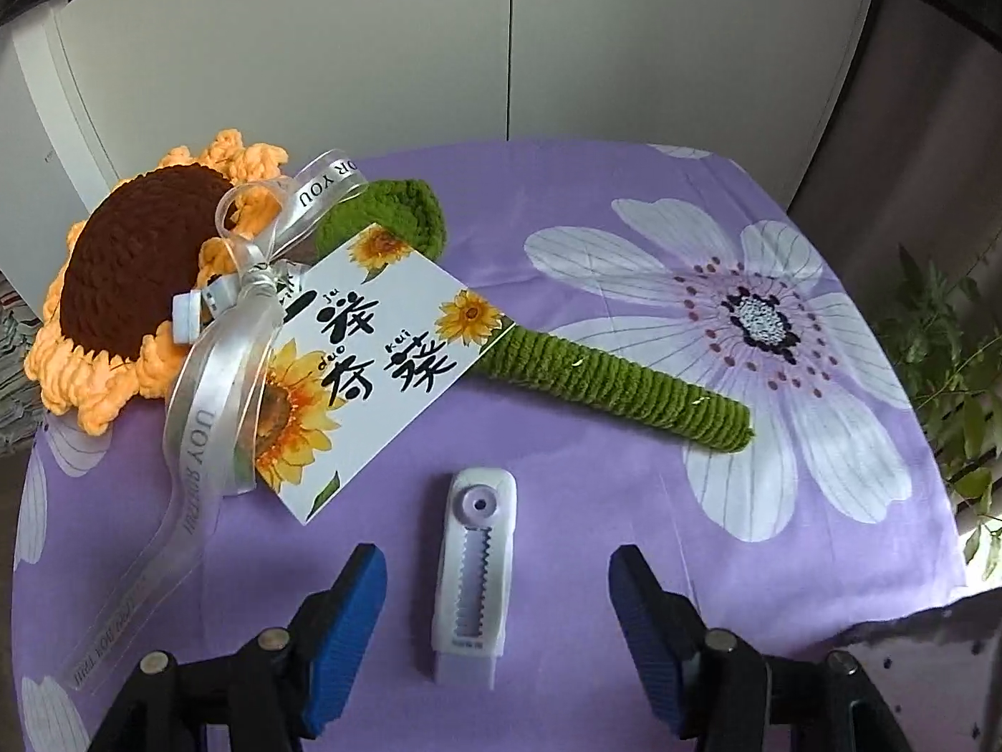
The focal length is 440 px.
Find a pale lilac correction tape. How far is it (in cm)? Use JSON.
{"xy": [473, 575], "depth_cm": 14.3}
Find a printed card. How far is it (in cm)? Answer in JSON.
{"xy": [365, 374], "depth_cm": 15.9}
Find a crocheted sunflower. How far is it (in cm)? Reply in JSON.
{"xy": [143, 280], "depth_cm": 14.9}
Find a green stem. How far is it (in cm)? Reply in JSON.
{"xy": [615, 388], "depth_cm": 16.9}
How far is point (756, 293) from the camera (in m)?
0.225
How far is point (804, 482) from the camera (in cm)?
17.4
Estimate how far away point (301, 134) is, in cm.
39.7
